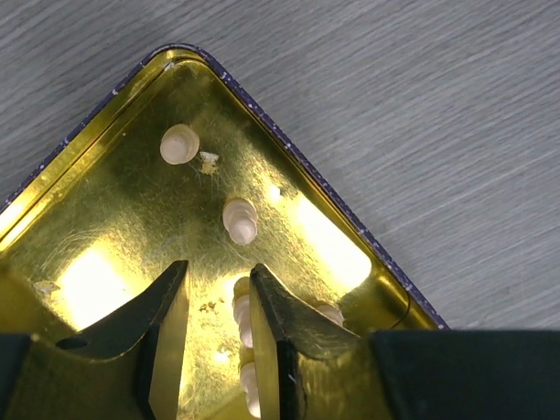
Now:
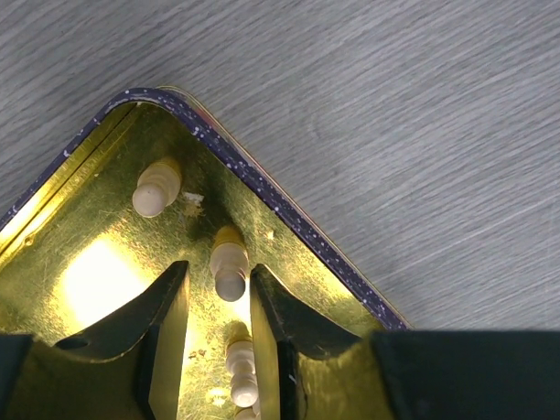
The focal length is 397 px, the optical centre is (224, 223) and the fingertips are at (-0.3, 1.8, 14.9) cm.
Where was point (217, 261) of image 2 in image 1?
[230, 212]
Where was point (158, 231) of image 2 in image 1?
[177, 188]
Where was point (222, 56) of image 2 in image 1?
[239, 32]
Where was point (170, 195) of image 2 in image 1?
[192, 147]
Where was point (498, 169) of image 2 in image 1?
[476, 139]
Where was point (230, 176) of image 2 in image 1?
[242, 137]
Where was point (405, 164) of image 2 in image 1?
[396, 132]
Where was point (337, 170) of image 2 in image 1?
[336, 136]
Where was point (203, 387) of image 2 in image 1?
[211, 340]
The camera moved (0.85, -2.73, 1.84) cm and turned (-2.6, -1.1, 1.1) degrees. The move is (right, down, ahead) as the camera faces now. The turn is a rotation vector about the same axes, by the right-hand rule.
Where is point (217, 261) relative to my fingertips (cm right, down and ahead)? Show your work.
Match in image 1: (230, 212)
Lens distortion: small
Corrected for the turn = (230, 212) rotated by (2.6, 1.1, -1.1) degrees = (237, 194)
Shift in y = 194 − 261 = -67 px
Pixels from centre = 194 − 223 = -29 px
Depth = (focal length × move down − pixels from centre × move ahead) / shift = (397 × (-2.73) − (-29) × 1.84) / (-67) = (-1083.81 − (-53.36)) / (-67) = -1030.45 / (-67) = 15.4 cm
Right of the camera = (x − centre x) × depth / focal length = (217 − 224) × 15.4 / 397 = -0.3 cm
Down from the camera = (y − centre y) × depth / focal length = (261 − 223) × 15.4 / 397 = 1.5 cm
From the fingertips = (right, down, depth) − fingertips = (-0.3, 1.5, 15.4) − (-0.3, 1.8, 14.9) = (0.0, -0.3, 0.5) cm
Is that point where the fingertips would close? maybe
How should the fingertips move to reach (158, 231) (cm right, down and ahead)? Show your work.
Match in image 1: (177, 188)
Lens distortion: small
Corrected for the turn = (177, 188) rotated by (2.6, 1.1, -1.1) degrees = (184, 171)
Shift in y = 171 − 231 = -60 px
Pixels from centre = 171 − 223 = -52 px
Depth = (focal length × move down − pixels from centre × move ahead) / shift = (397 × (-2.73) − (-52) × 1.84) / (-60) = (-1083.81 − (-95.68)) / (-60) = -988.13 / (-60) = 16.5 cm
Right of the camera = (x − centre x) × depth / focal length = (158 − 224) × 16.5 / 397 = -2.7 cm
Down from the camera = (y − centre y) × depth / focal length = (231 − 223) × 16.5 / 397 = 0.3 cm
From the fingertips = (right, down, depth) − fingertips = (-2.7, 0.3, 16.5) − (-0.3, 1.8, 14.9) = (-2.4, -1.5, 1.6) cm
Is that point where the fingertips would close? no
